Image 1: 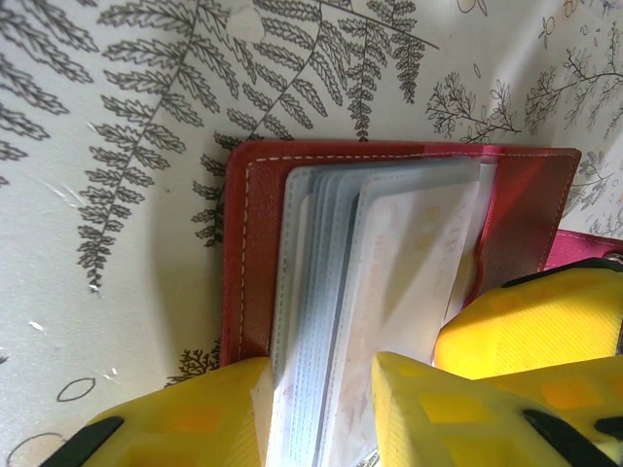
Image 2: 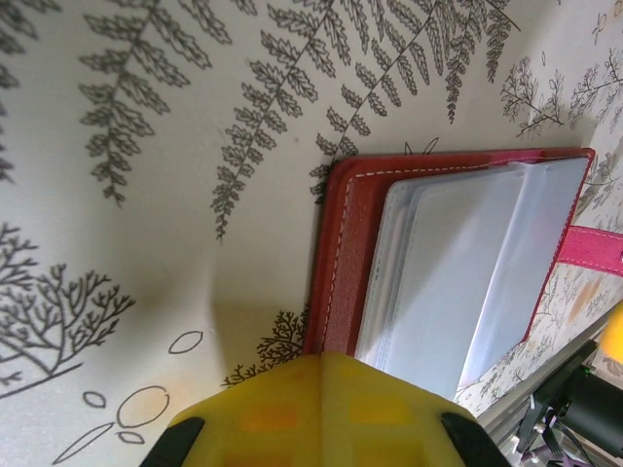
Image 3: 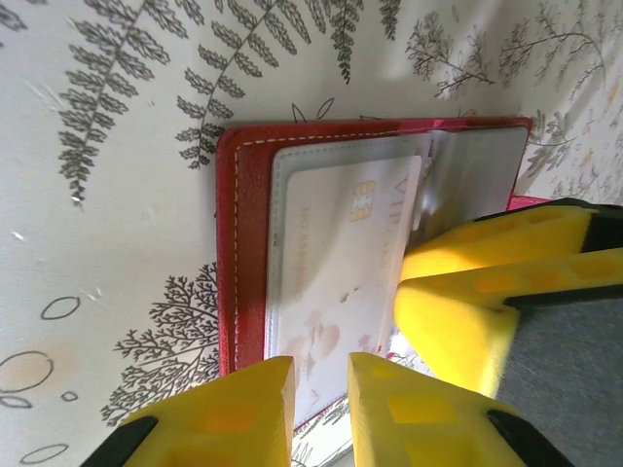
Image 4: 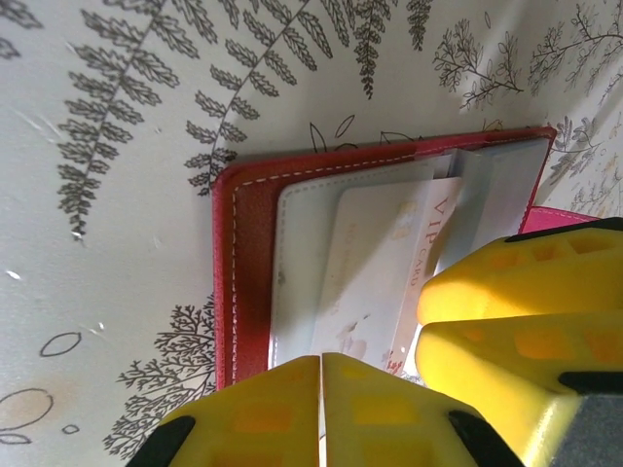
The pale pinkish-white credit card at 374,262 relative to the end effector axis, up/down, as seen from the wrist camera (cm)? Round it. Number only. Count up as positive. 2
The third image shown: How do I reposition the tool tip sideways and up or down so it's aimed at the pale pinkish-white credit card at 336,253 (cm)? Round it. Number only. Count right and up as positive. [0, 2]
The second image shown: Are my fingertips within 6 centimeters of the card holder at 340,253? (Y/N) Y.
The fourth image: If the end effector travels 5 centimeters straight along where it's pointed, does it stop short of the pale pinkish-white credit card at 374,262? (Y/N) N.
